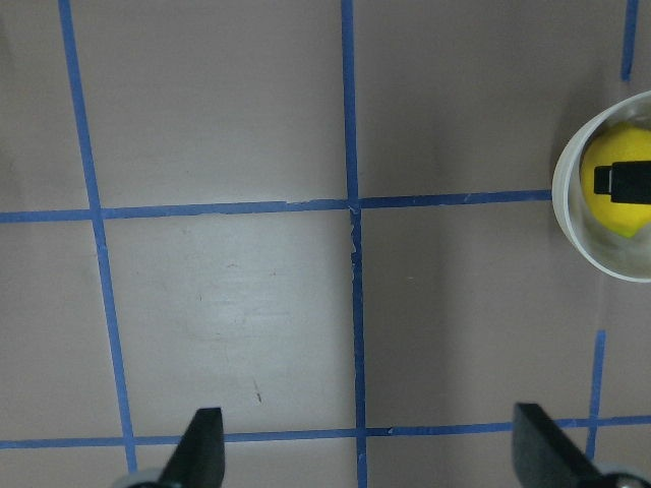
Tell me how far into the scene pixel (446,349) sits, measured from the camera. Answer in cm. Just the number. 47.3
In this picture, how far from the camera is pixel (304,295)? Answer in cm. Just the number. 45.9
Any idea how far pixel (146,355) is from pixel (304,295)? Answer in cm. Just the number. 17.0
